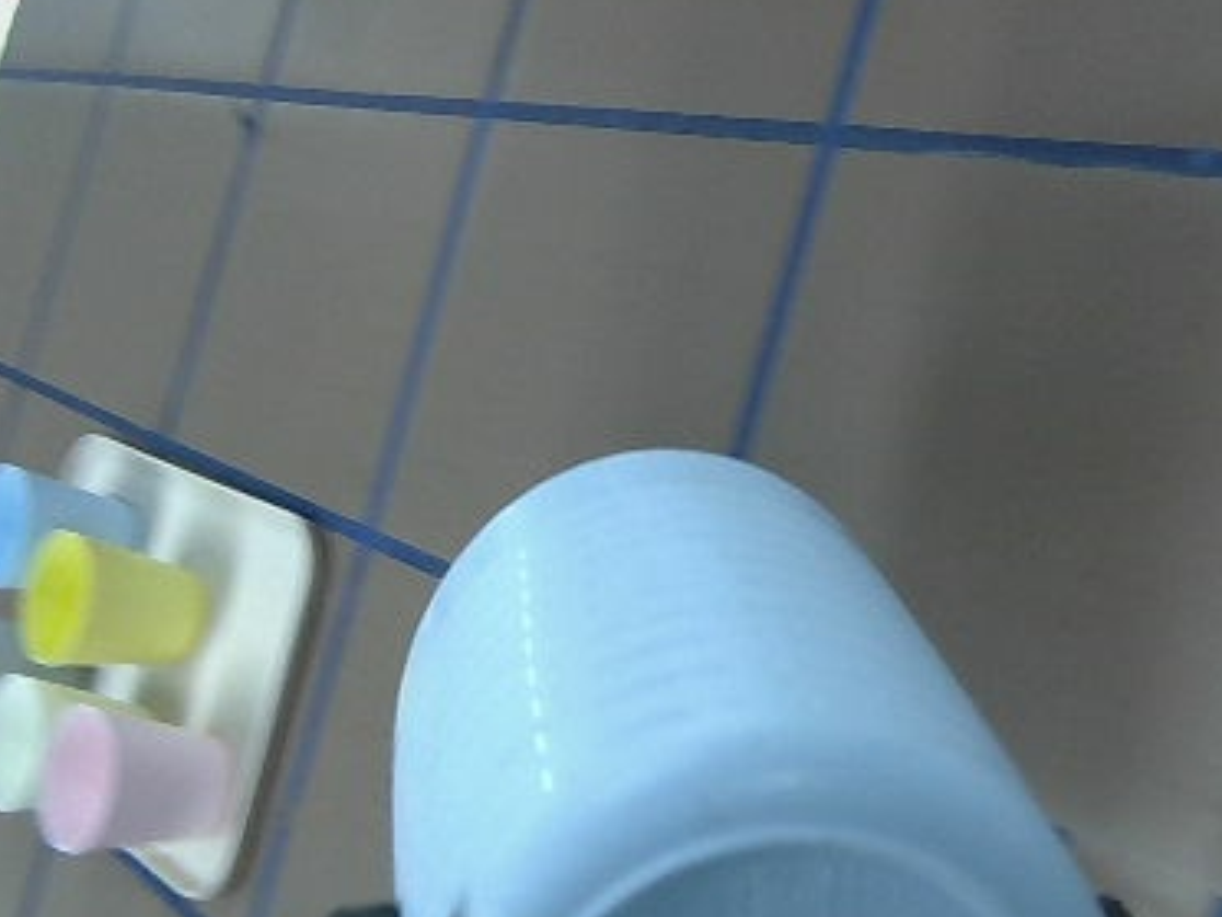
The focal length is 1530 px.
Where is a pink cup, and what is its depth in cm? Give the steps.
Position in the image: (126, 780)
Edge pixels: (43, 773), (224, 806)
Apparent span = √((224 − 43)² + (806 − 773)²) = 184 px
Actual span ≈ 9.7 cm
Distance = focal length × actual span ÷ apparent span = 1530 × 9.7 ÷ 184 = 80.7 cm
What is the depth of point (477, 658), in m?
0.153
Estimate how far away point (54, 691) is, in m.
0.866
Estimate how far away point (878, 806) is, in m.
0.112
